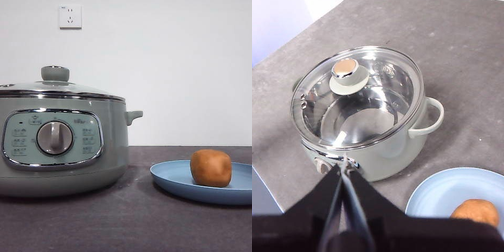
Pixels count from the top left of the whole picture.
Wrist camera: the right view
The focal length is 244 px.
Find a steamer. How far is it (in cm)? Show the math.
Position in the image: (404, 141)
Endpoints: (306, 150), (422, 77)
Size in the image = sqrt((422 - 306)^2 + (150 - 77)^2) = 137 px
True size ≈ 22.8 cm
Depth = focal length * true size / size in the image = 244 * 22.8 / 137 = 40.6 cm
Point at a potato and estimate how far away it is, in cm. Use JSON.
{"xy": [476, 211], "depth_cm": 33.5}
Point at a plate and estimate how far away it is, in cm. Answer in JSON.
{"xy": [437, 200], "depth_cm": 40.3}
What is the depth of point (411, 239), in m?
0.053
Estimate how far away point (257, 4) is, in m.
1.307
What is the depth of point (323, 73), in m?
0.479
